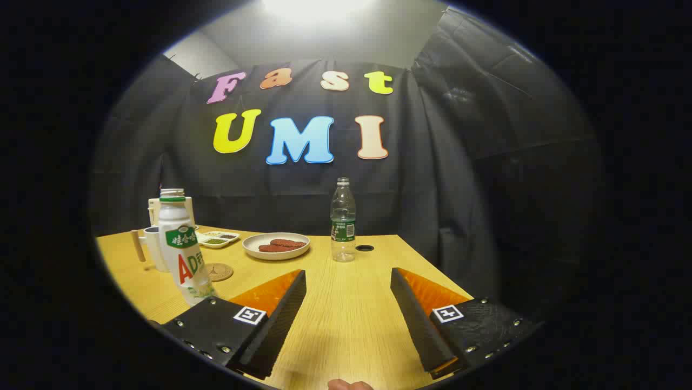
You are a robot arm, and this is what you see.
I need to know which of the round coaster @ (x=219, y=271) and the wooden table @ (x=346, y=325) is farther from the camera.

the round coaster

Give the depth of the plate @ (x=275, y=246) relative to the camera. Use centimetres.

44.9cm

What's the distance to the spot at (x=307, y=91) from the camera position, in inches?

31.9in

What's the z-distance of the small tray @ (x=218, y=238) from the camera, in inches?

17.8in

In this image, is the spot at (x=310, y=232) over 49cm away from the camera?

yes

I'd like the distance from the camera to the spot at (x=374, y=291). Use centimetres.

25.8cm

